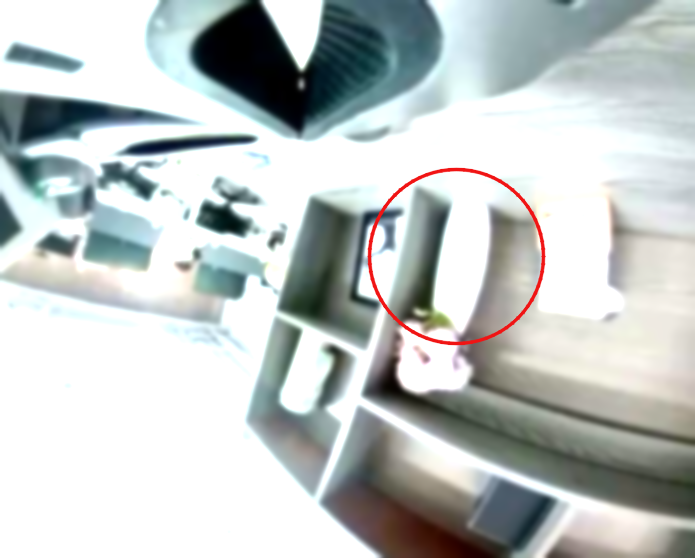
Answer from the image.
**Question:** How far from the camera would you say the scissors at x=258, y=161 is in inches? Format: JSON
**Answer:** {"result_in": 15.0}

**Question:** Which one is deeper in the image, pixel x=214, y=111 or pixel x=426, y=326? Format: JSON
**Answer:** {"result": "pixel x=426, y=326"}

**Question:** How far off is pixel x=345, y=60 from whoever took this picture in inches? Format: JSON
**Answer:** {"result_in": 2.6}

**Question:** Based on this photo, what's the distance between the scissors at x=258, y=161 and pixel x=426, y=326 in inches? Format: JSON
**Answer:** {"result_in": 15.1}

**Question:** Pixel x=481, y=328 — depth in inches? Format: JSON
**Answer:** {"result_in": 15.4}

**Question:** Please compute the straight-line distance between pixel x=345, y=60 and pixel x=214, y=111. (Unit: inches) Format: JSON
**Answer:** {"result_in": 1.9}

